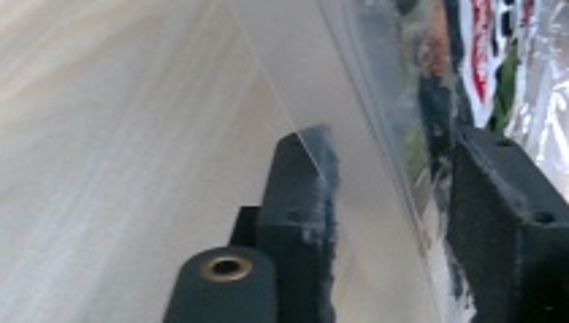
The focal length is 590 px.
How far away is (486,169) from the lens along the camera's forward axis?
9.2 cm

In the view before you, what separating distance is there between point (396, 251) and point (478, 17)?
57mm

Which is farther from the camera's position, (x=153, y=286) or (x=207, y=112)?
(x=207, y=112)

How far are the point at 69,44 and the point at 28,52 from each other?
0.01m

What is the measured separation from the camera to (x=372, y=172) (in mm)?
99

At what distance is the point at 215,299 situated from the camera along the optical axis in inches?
2.66

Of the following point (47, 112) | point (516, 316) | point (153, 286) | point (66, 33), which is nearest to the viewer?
point (516, 316)

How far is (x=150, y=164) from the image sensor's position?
0.691ft

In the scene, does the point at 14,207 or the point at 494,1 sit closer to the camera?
the point at 494,1

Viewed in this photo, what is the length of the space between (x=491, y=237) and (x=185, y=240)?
126mm

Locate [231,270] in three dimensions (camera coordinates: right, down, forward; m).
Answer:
(-0.006, 0.013, 0.074)

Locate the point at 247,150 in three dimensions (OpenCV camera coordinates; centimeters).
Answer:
(-1.3, -0.4, 22.2)

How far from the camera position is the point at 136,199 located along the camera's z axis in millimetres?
201

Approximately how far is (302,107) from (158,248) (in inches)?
4.36

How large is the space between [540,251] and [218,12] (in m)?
0.21

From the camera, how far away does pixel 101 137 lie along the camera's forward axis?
8.40 inches

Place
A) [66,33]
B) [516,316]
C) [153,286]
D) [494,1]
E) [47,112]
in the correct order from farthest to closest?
[66,33] → [47,112] → [153,286] → [494,1] → [516,316]

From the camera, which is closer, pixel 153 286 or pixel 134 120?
pixel 153 286

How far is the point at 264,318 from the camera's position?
0.210 feet

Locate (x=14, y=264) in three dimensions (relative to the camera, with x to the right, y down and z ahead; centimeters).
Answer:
(-7.8, 3.0, 18.1)

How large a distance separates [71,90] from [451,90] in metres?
0.15

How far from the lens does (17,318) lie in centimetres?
17.2

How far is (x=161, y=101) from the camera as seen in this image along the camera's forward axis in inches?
9.01
